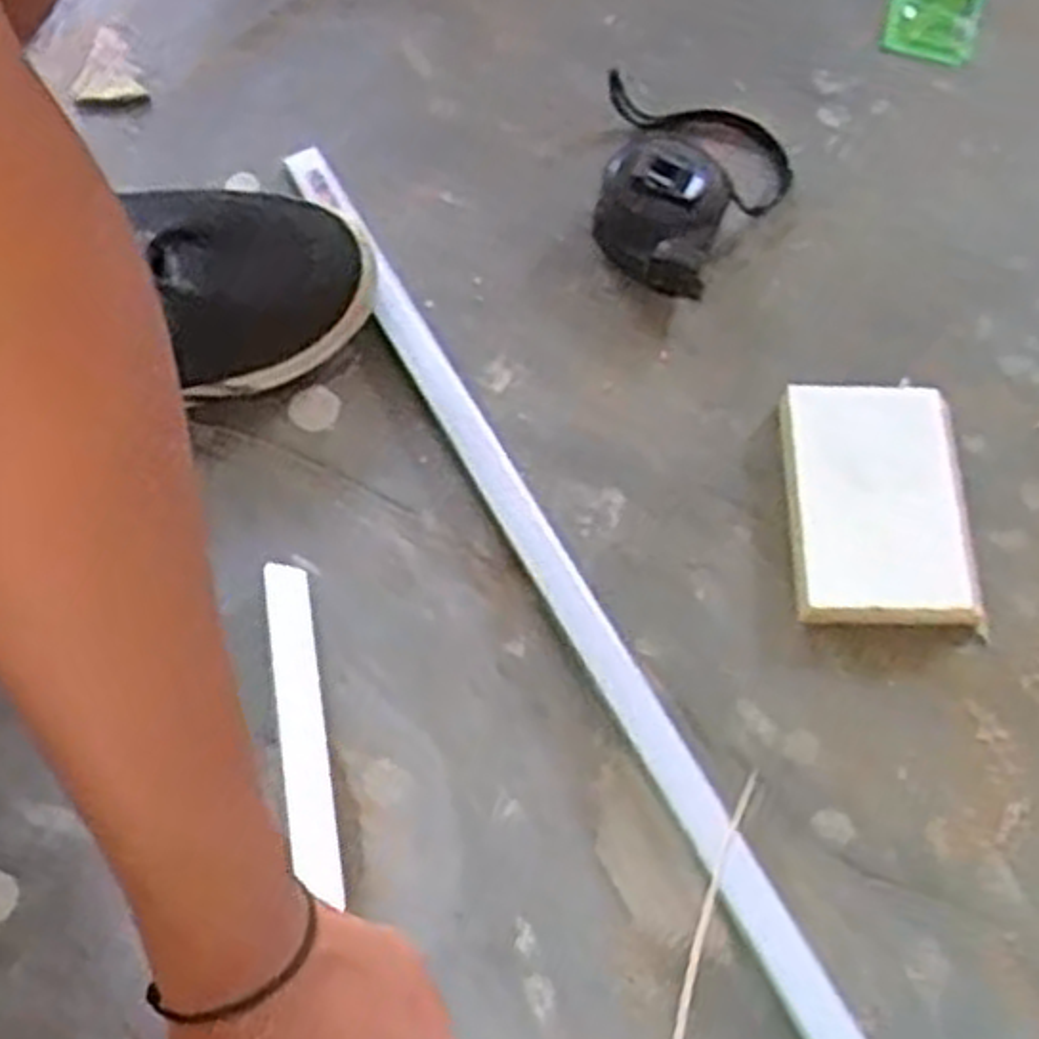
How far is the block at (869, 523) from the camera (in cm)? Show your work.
Edges: (881, 386), (881, 625)
True size ≈ 10.0 cm
Size in pixels = 625 − 386 = 239 px
Focal length ≈ 1320 px
Depth = focal length × true size ÷ size in pixels = 1320 × 10.0 ÷ 239 = 55.2 cm
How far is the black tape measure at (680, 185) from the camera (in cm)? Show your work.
Edges: (610, 104), (791, 167)
True size ≈ 8.9 cm
Size in pixels = √((791 − 610)² + (167 − 104)²) = 192 px
Depth = focal length × true size ÷ size in pixels = 1320 × 8.9 ÷ 192 = 61.2 cm
